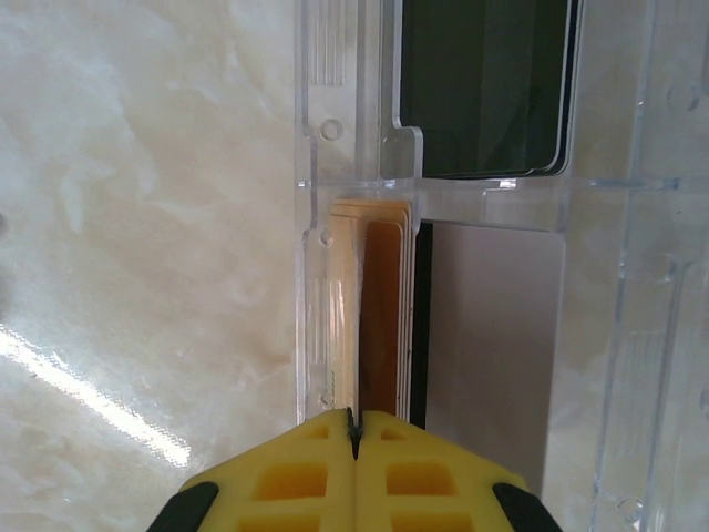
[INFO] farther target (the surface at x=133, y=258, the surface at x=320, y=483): the surface at x=133, y=258
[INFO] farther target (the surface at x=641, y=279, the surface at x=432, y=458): the surface at x=641, y=279
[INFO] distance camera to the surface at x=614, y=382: 7 inches
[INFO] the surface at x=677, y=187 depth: 7 inches
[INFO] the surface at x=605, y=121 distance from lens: 6 inches
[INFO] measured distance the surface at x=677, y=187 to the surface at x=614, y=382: 3 inches
